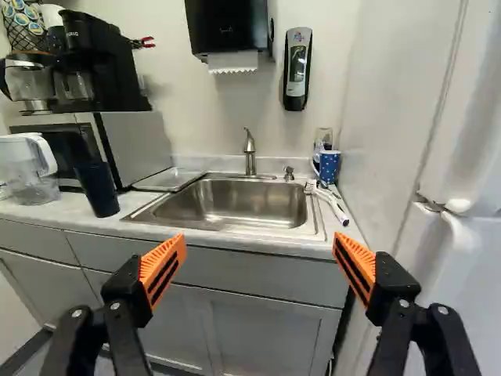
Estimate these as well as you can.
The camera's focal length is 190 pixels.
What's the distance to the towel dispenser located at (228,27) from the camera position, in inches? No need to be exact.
~25in
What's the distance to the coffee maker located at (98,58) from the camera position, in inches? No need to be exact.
~28in
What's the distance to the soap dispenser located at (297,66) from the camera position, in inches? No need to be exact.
~29in
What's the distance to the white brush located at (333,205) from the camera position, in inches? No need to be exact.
~24in
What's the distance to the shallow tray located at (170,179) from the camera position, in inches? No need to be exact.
~38in
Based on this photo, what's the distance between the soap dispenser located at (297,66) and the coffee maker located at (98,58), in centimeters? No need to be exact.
~78cm
